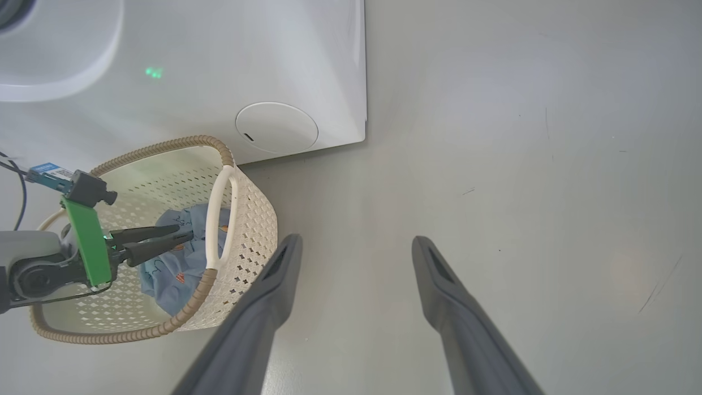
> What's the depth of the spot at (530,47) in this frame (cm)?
Approximately 38.5 cm.
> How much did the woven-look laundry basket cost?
The photo doesn't show what the basket cost, so I can't tell.
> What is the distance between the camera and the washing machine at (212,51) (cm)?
Roughly 25.4 cm from the viewpoint.
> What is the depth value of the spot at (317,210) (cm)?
39.2 cm, roughly.
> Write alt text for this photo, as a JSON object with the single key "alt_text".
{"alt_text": "A robot gripper reaches into a cream basket holding blue fabric, beside a white appliance on a grey floor, with two dark gripper fingers in the foreground."}
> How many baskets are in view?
There is one basket in view.
